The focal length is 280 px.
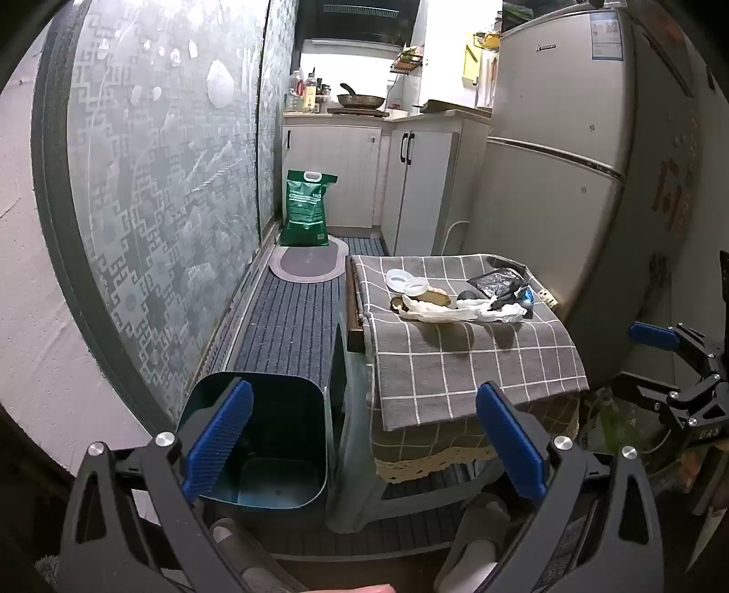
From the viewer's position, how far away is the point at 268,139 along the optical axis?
122.1cm

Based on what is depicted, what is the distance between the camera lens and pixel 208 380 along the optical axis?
0.404 metres

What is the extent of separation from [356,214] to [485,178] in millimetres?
1088

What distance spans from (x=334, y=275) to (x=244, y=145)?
0.697m

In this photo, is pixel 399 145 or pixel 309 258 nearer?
pixel 399 145

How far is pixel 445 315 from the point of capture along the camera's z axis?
0.268m

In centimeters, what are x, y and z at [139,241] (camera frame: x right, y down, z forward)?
(-36.4, -9.9, 34.4)

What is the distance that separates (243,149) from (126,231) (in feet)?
2.089

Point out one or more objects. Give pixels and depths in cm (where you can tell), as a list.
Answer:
- fridge (570,160): 30.5 cm
- green bag (306,208): 143.1 cm
- grey checked cloth (456,365): 26.1 cm
- black packet (497,281): 33.3 cm
- frosted sliding door (160,183): 37.6 cm
- brown scrap (435,297)

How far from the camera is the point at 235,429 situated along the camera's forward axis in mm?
88

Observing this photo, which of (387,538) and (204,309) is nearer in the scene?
(387,538)

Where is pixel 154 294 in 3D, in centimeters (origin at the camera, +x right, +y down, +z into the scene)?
(-37.2, -1.3, 40.4)

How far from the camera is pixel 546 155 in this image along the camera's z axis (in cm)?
35.8

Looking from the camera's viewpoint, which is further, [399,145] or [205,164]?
[399,145]

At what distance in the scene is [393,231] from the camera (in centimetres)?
130.6

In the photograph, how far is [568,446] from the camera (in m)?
0.060

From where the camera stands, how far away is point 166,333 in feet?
1.465

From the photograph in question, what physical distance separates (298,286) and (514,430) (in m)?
1.159
